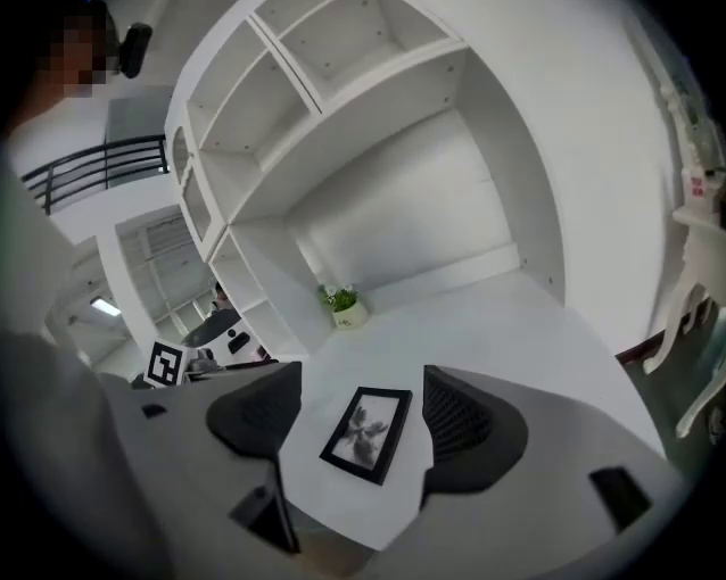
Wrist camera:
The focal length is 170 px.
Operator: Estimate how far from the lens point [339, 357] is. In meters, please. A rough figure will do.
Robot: Approximately 0.47 m
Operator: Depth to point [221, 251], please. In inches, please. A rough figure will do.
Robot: Approximately 21 in
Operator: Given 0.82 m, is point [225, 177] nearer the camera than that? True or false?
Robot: True
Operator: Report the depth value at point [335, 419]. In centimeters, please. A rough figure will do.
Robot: Approximately 28 cm
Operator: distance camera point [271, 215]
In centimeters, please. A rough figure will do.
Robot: Approximately 54 cm
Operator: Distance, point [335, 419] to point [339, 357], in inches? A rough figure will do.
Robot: Approximately 8 in
